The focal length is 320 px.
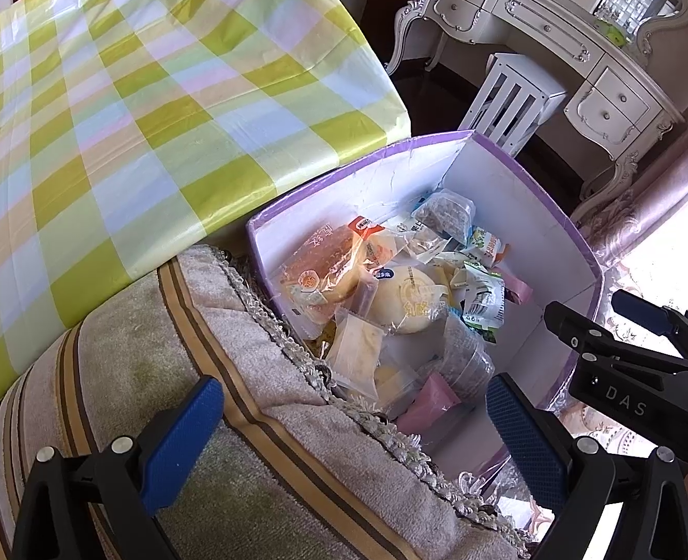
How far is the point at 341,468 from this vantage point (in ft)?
0.307

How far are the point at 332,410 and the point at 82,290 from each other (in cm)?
16.6

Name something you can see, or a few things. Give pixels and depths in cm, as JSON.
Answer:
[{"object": "striped cushion", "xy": [260, 503], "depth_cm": 7.9}, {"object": "checked cloth", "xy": [120, 99], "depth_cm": 22.2}]

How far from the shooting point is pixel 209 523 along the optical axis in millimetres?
71

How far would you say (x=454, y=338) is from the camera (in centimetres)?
28.1

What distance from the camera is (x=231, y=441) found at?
0.094 metres

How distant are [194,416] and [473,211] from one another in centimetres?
37.9

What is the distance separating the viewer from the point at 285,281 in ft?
0.927

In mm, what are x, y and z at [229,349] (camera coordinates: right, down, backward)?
(-48, 29, -126)

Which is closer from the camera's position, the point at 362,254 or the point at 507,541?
the point at 507,541

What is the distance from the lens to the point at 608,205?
34.54 inches

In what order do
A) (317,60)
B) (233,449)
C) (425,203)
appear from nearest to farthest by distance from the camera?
(233,449), (317,60), (425,203)

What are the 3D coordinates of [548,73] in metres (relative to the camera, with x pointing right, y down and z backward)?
(0.799, -0.828, -0.873)

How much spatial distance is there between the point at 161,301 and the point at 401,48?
1.582 m

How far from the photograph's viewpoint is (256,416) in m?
0.106

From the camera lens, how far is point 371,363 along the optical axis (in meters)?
0.251

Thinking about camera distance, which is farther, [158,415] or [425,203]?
[425,203]

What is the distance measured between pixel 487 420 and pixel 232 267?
249mm
